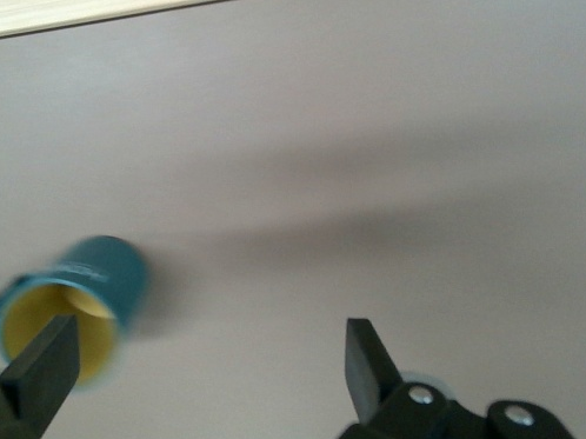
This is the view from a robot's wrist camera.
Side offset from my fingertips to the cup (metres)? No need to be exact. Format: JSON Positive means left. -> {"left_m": 0.13}
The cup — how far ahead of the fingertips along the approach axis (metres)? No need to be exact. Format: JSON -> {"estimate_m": 0.19}
